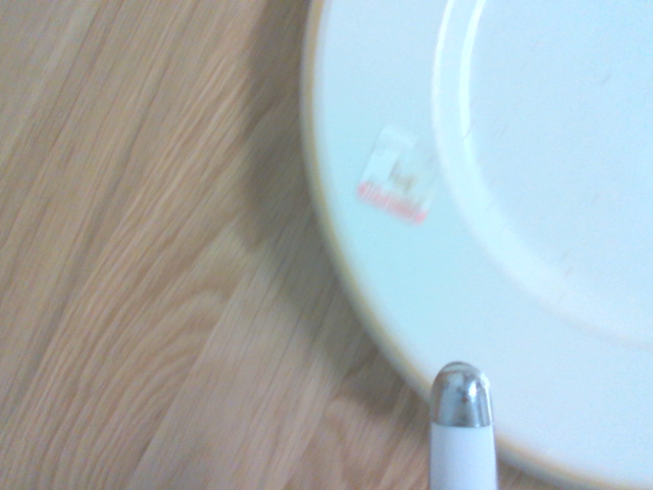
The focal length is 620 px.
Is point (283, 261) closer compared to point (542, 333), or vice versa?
point (542, 333)

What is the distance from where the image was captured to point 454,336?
20.0 cm

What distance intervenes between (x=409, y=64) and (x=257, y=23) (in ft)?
0.199

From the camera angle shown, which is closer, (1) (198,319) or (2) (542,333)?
(2) (542,333)

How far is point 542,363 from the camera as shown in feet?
0.662

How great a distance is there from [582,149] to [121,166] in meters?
0.167

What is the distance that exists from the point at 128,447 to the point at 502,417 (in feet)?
0.429

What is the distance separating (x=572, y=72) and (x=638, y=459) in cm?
13.2

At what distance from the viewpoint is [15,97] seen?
0.234m

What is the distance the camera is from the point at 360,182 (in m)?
0.210

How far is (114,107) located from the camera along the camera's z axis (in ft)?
0.764

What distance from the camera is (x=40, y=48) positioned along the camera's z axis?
0.773ft

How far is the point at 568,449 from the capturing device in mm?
195

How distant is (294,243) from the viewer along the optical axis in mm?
226

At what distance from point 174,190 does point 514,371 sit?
0.135 meters

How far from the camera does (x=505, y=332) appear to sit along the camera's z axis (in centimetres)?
20.3

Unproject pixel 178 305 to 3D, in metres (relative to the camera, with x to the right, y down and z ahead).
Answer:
(-0.055, 0.024, 0.226)

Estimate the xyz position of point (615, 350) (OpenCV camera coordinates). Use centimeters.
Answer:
(9.5, 3.7, 20.6)

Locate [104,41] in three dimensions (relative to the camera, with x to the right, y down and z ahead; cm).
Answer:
(-8.4, -7.5, 23.5)

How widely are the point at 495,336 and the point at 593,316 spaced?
0.037 m

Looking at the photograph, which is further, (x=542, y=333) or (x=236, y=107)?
(x=236, y=107)
